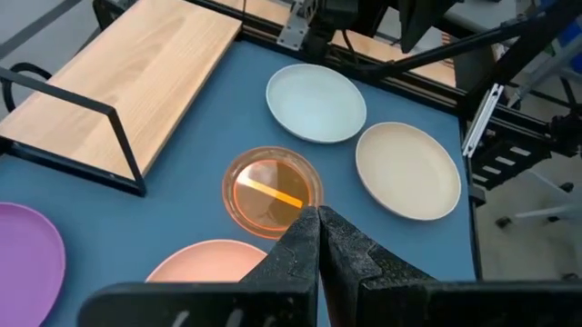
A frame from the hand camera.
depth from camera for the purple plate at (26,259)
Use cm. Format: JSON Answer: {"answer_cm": 34.3}
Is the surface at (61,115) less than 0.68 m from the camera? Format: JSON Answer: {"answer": true}
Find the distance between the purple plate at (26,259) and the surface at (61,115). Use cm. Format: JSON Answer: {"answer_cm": 19.1}
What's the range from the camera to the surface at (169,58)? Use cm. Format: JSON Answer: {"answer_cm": 50.4}
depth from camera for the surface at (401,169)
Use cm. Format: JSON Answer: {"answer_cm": 54.3}
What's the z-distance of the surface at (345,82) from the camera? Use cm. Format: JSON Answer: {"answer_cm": 61.1}
